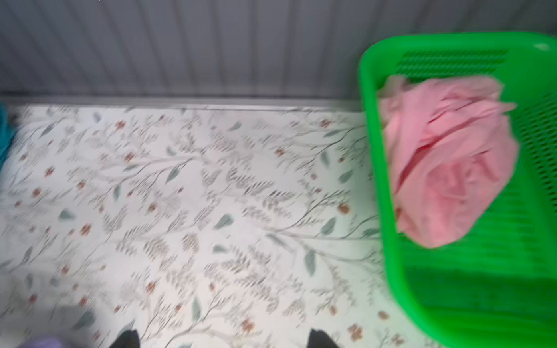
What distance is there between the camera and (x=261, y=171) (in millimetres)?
431

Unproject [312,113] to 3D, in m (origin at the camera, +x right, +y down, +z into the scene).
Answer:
(0.053, -0.097, 0.492)

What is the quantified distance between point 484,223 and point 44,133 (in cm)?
72.2

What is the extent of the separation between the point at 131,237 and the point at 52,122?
11.96 inches

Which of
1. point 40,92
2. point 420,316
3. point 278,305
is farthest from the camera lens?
point 40,92

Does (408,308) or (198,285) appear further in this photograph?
(198,285)

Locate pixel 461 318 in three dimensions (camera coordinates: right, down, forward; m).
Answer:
(0.201, 0.155, 0.342)

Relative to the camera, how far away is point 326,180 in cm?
42.9

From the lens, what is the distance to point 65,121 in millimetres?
460

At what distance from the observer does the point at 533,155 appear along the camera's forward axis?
1.452ft

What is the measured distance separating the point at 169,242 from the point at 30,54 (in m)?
0.436

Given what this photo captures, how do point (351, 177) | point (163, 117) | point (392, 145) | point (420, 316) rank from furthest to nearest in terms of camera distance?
1. point (163, 117)
2. point (351, 177)
3. point (392, 145)
4. point (420, 316)

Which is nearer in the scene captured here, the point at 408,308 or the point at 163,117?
the point at 408,308

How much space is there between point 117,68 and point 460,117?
541mm

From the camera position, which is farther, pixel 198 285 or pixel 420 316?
pixel 198 285

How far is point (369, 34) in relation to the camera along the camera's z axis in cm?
43.4

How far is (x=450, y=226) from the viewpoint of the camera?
1.244 feet

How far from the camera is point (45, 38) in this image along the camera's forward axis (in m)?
0.413

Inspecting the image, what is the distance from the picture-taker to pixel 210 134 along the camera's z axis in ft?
1.512

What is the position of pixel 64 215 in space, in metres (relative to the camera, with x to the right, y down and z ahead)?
(-0.343, 0.062, 0.371)

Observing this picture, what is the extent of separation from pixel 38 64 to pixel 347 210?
0.613 m

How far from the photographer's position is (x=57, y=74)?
1.555ft

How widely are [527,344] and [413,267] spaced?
0.385ft
